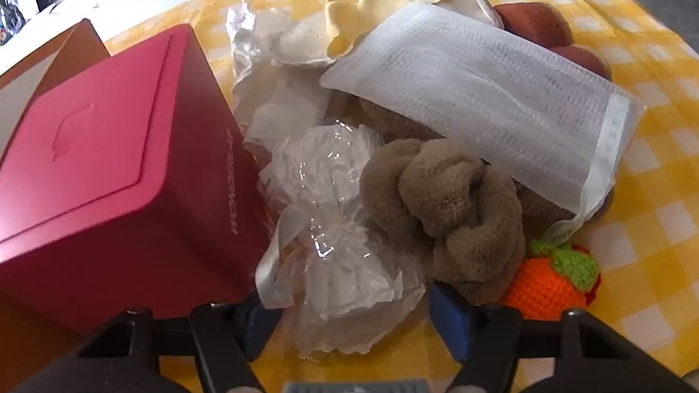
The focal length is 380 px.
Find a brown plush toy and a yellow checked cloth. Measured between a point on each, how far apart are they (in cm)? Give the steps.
Brown plush toy: pixel (445, 205), depth ≈ 12.9 cm
Yellow checked cloth: pixel (680, 247), depth ≈ 17.4 cm
Gap across the image ≈ 17.7 cm
Depth gap = 17.4 - 12.9 = 4.5 cm
Total distance = √(gap across the image² + depth gap²) = √(17.7² + 4.5²) = 18.3 cm
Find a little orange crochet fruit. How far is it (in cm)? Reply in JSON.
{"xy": [559, 279], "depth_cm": 14.3}
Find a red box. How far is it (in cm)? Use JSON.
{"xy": [124, 196], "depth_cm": 10.2}
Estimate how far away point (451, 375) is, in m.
0.164
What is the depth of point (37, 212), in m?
0.106
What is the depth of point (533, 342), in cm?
8.0
